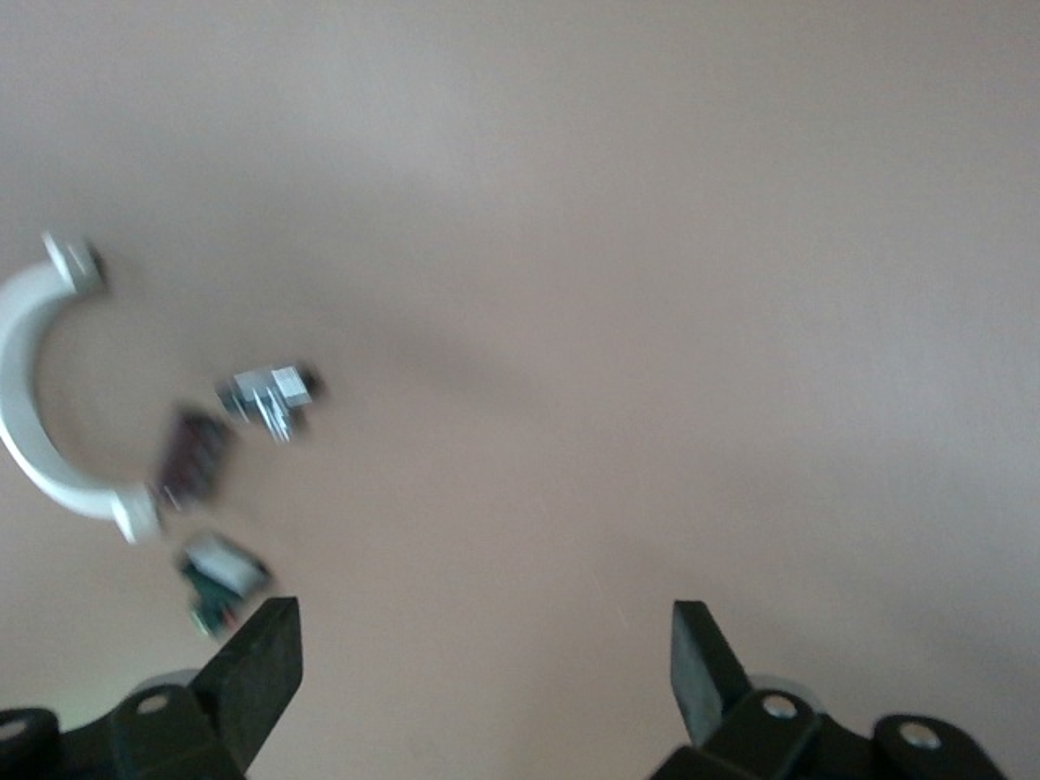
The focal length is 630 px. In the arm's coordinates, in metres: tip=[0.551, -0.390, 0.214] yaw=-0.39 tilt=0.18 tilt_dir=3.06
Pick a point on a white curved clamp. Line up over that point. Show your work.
White curved clamp: pixel (38, 293)
Where the gripper would land: (571, 447)
Gap right in the picture ≈ -0.361 m
Gap up in the picture ≈ 0.101 m
Picture right, in the arm's axes = (cos(yaw), sin(yaw)) = (cos(-0.39), sin(-0.39)) = (0.925, -0.380)
Picture up, in the arm's axes = (-sin(yaw), cos(yaw)) = (0.380, 0.925)
Move = gap right × picture right + gap up × picture up = -0.361 × (0.925, -0.380) + 0.101 × (0.380, 0.925) = (-0.296, 0.231) m
Goal = tip + move = (0.551, -0.390) + (-0.296, 0.231) = (0.255, -0.159) m
Length of the move = √((-0.296)² + 0.231²) = 0.375 m
Lined up before the move (within 0.02 m)? 0.375 ≥ 0.02, so no
